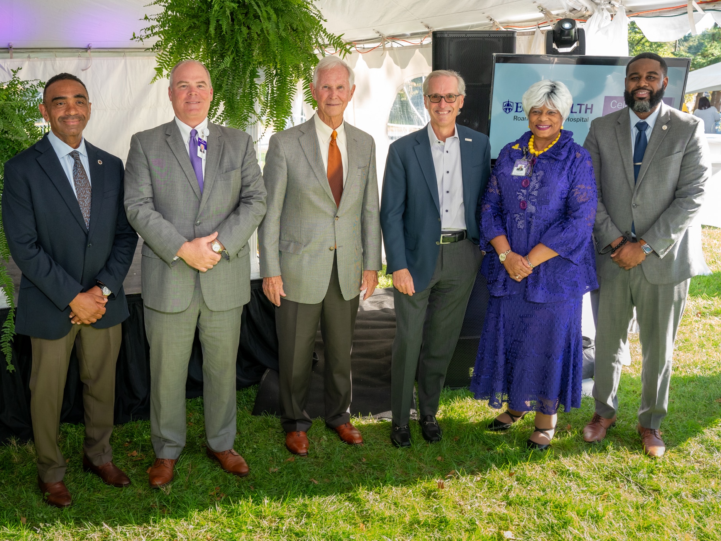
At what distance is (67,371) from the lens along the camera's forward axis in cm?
344

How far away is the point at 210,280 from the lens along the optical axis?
285 cm

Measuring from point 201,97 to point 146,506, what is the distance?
199 cm

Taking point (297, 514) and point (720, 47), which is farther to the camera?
point (720, 47)

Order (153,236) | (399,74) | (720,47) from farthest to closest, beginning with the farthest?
(720,47) > (399,74) > (153,236)

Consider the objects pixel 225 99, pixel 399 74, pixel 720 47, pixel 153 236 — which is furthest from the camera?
pixel 720 47

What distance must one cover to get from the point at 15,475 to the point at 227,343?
1.35 meters

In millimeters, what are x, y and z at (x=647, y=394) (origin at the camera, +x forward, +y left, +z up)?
(3365, -1649, -712)

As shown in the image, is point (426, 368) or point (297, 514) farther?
point (426, 368)

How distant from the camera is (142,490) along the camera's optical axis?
9.62 feet

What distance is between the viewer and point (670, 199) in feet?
10.3

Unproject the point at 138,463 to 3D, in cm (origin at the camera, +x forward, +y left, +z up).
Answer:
(320, 122, -106)

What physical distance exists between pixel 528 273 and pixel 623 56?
8.13 feet

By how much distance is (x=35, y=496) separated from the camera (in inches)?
113

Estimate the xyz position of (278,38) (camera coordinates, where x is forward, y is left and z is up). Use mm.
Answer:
(3034, 426, 1211)

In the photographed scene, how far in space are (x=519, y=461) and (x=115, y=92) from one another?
6.81 meters

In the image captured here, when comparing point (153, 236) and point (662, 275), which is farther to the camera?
point (662, 275)

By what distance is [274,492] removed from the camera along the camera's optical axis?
117 inches

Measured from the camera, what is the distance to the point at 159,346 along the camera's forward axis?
114 inches

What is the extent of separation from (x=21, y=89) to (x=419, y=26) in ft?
13.5

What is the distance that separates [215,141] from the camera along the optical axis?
9.36ft

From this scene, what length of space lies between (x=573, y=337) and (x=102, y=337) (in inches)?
96.5

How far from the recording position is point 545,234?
9.90 ft
